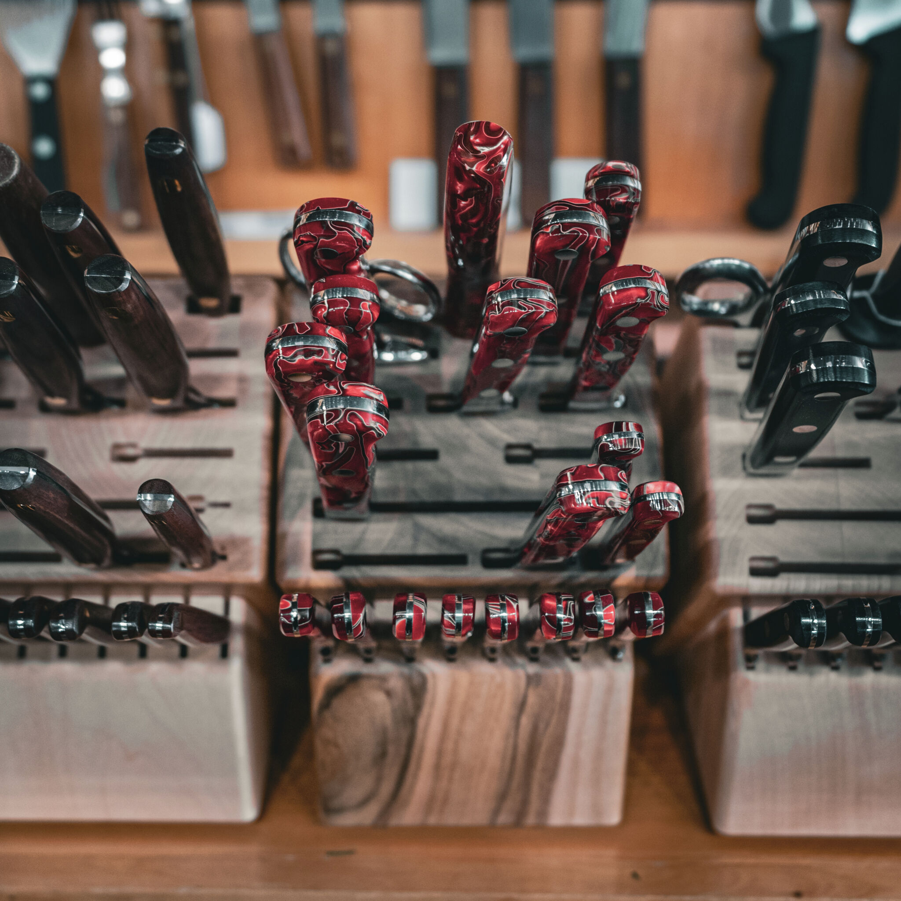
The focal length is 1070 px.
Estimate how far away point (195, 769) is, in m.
0.631
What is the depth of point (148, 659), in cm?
62.2
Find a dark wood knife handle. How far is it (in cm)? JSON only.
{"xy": [282, 101], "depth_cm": 82.7}
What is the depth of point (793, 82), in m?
0.801
